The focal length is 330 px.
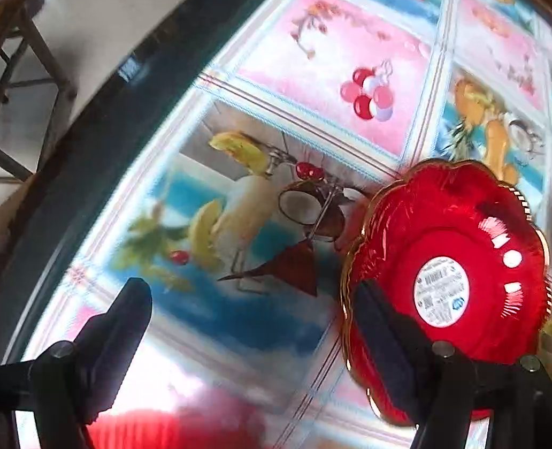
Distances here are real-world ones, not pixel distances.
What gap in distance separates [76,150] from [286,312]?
0.528 feet

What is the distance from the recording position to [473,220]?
195 millimetres

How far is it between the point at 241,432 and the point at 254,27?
0.877 ft

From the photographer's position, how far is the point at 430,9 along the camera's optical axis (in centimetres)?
24.8

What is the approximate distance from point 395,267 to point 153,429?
0.165m

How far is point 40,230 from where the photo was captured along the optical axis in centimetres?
16.3

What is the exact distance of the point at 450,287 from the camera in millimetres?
186

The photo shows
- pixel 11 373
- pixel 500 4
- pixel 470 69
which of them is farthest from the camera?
pixel 500 4

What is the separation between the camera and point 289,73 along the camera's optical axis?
8.13 inches

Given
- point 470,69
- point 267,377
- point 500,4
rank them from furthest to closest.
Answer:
1. point 500,4
2. point 470,69
3. point 267,377

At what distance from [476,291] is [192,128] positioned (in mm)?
211

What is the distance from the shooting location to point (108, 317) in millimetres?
86

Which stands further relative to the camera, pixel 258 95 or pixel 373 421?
pixel 258 95

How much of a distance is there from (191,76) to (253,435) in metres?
0.223

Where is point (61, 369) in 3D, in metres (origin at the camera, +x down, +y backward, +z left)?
(0.037, -0.062, 0.051)

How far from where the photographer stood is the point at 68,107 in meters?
0.932

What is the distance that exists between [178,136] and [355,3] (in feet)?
0.642

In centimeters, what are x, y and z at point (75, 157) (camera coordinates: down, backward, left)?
(-4.0, -17.6, 12.5)

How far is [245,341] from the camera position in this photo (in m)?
0.167

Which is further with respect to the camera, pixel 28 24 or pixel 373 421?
pixel 28 24

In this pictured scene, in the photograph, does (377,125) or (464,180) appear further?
(377,125)

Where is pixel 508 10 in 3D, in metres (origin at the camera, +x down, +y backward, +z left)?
(-0.264, -0.279, -0.312)

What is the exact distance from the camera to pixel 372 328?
3.93 inches
